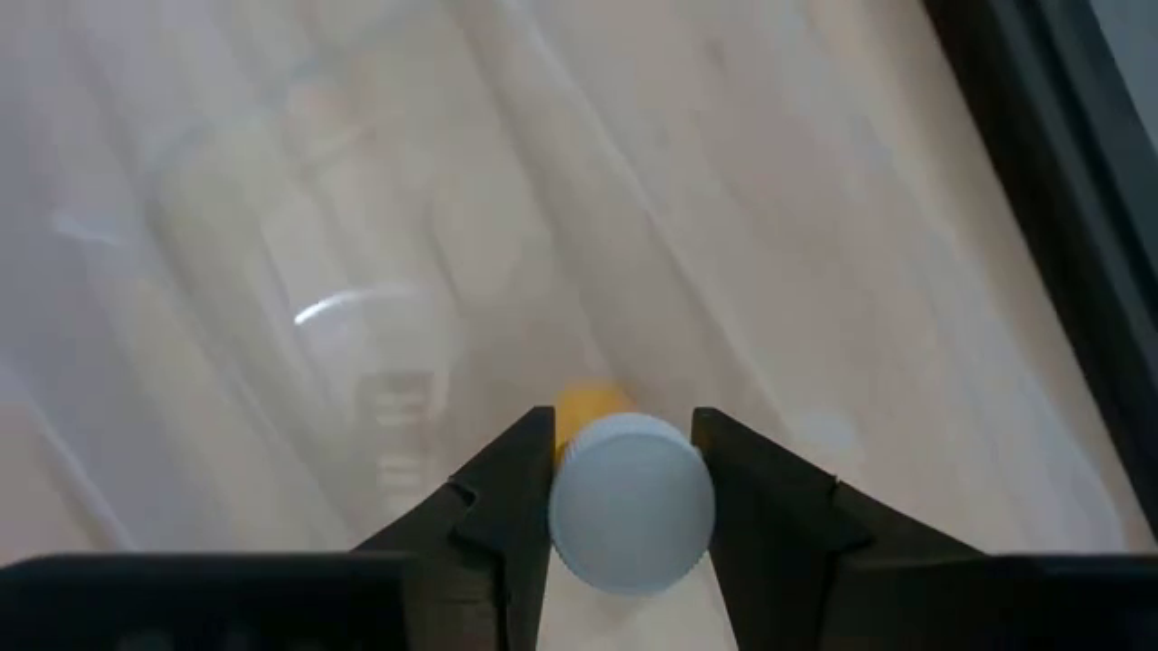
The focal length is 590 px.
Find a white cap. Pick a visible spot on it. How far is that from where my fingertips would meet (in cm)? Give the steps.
Where the fingertips would meet: pixel (631, 429), depth ≈ 10.9 cm
White cap: pixel (634, 496), depth ≈ 8.7 cm
Forward = object depth - fingertip depth = 8.7 - 10.9 = -2.2 cm
Right of the fingertips ≈ -0.2 cm
Down from the fingertips ≈ 0.6 cm
Straight-line distance = √(forward² + right² + down²) = √((-2.2)² + (-0.2)² + 0.6²) = 2.3 cm
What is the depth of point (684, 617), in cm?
17.1
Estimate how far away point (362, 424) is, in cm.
16.0
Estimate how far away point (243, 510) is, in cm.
15.6
